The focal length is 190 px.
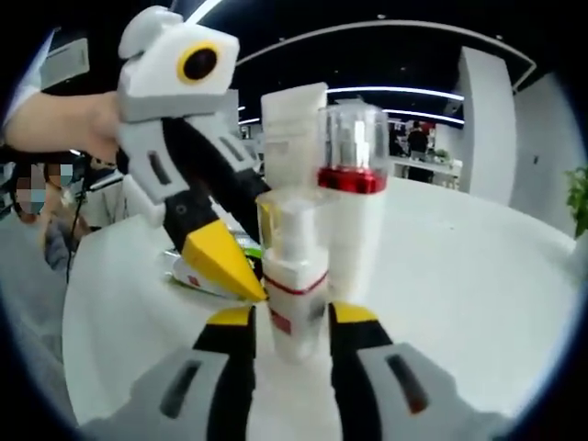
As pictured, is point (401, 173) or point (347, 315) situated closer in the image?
point (347, 315)

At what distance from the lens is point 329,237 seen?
0.089 m

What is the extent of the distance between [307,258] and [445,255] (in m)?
0.272

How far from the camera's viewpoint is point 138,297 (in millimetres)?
160

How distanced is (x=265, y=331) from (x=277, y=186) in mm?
120

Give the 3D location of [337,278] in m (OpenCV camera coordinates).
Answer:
(0.029, 0.038, 0.117)

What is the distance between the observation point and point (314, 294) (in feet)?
0.297

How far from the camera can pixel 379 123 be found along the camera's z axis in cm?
9.1

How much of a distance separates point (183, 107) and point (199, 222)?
0.081 m

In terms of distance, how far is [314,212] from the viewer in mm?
79

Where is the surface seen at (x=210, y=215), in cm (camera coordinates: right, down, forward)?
(-3.9, -0.2, 8.7)

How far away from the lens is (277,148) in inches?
5.23

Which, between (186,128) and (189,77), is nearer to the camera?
(189,77)

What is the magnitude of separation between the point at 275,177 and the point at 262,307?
0.119 m

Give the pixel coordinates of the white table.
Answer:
[478,303]

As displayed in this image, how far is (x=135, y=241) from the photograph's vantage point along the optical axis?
0.286 meters

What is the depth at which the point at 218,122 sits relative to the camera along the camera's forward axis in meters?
0.127

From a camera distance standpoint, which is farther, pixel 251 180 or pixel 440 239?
pixel 440 239
